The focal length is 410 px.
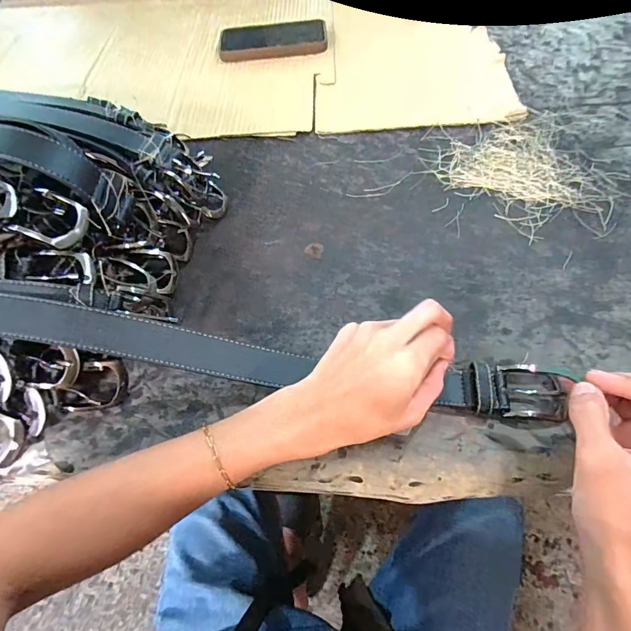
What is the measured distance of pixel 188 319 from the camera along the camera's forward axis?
0.395 m

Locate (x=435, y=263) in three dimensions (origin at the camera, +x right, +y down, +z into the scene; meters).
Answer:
(0.121, -0.053, 0.415)

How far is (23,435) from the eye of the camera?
1.100 ft

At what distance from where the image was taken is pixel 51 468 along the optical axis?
1.102 ft

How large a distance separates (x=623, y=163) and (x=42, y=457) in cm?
64.9

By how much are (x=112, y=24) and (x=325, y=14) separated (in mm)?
380

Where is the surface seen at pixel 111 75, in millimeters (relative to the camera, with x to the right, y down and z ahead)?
(-308, -363, 627)

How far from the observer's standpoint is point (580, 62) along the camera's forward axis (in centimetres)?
57.8

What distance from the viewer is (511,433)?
0.325 meters

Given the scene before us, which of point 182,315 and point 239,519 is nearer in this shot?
point 182,315

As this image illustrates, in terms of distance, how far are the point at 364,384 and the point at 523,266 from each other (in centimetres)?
22.8

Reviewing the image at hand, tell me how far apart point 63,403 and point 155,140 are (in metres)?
0.257

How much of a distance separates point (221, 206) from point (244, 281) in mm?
106

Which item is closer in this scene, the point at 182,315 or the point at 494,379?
the point at 494,379

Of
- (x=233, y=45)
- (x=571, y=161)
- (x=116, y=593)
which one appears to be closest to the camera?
(x=571, y=161)

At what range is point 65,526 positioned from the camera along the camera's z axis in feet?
0.840

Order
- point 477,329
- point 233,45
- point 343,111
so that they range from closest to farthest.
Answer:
1. point 477,329
2. point 343,111
3. point 233,45

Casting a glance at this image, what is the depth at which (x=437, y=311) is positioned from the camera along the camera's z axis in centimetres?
30.9

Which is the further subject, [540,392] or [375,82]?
[375,82]

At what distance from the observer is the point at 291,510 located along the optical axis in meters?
1.011

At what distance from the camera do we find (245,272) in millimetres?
424

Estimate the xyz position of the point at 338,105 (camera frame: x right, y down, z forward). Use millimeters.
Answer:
(32, -287, 565)

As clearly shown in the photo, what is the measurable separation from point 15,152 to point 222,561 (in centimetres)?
50.7
